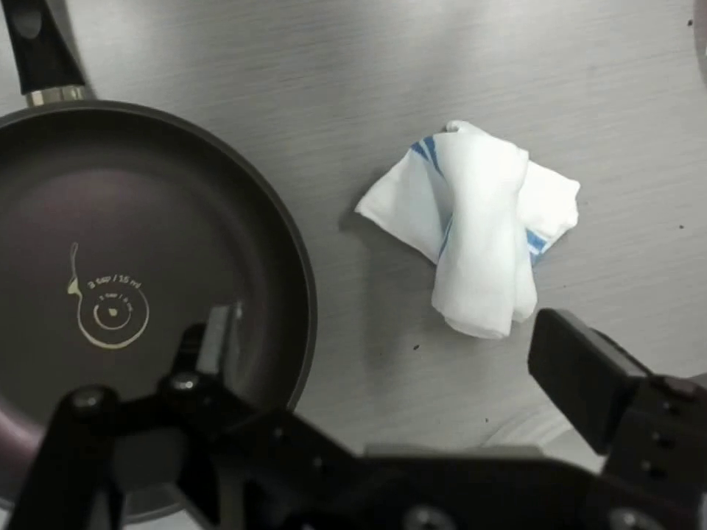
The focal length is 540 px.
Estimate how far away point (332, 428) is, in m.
0.482
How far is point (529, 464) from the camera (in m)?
0.095
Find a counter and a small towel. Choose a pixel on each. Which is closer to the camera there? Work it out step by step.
Counter: pixel (324, 110), depth: about 44.8 cm
Small towel: pixel (482, 232), depth: about 39.9 cm
Compare the depths: 39.9 < 44.8
Closer: small towel
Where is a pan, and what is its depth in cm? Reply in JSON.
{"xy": [96, 235], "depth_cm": 43.5}
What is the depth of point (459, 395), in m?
0.492
